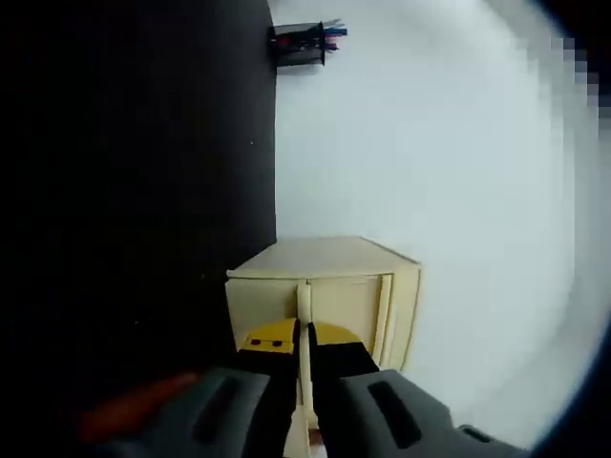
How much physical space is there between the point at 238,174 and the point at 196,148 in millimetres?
72

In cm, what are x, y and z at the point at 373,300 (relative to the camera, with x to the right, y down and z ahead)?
(4.7, 5.1, 13.6)

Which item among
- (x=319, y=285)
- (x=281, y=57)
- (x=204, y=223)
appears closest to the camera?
(x=204, y=223)

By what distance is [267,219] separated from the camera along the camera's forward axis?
0.287 meters

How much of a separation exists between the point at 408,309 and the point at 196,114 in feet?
0.650

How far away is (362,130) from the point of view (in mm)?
340

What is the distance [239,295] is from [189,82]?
0.467 feet

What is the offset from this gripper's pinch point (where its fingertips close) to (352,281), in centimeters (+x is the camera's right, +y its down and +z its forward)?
(3.2, -1.5, 1.0)

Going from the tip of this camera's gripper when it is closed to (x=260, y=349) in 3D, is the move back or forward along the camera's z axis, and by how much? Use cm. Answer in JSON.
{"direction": "back", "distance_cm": 4.4}

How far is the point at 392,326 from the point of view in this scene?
133 mm

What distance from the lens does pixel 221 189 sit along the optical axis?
0.137 meters

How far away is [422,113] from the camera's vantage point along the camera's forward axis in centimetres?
33.1

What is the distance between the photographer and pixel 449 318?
14.20 inches

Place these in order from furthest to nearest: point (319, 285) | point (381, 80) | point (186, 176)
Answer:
point (381, 80)
point (319, 285)
point (186, 176)

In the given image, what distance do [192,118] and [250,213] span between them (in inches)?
5.03

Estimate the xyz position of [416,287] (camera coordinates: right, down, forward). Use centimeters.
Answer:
(8.0, 4.4, 13.2)

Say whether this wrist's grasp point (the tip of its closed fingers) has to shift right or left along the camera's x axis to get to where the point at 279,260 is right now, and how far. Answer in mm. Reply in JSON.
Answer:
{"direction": "left", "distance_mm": 24}

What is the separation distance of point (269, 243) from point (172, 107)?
0.244 meters

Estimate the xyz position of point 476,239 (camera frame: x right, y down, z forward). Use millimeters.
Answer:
(383, 24, 345)

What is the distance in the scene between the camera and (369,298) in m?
0.135

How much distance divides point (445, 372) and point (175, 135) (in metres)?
0.724

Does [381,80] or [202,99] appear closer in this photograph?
[202,99]

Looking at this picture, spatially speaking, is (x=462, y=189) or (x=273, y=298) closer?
(x=273, y=298)

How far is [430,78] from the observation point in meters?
0.322

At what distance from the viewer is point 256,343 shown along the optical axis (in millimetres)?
86

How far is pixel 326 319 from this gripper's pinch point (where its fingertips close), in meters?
0.024
